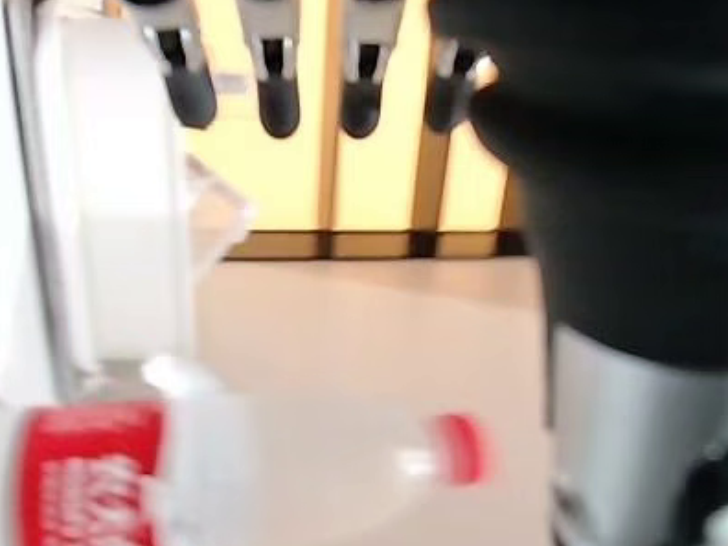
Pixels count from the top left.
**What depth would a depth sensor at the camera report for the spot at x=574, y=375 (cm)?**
That's 7.8 cm.

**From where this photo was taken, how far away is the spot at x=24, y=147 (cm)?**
I'd estimate 36.7 cm.

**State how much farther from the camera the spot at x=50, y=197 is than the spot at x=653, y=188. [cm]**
The spot at x=50, y=197 is 32.6 cm farther back.

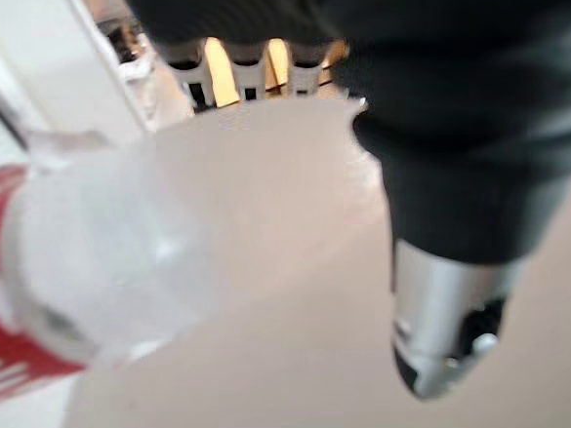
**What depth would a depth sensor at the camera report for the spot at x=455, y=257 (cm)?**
That's 6.1 cm.

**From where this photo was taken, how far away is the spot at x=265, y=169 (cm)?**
I'd estimate 9.8 cm.

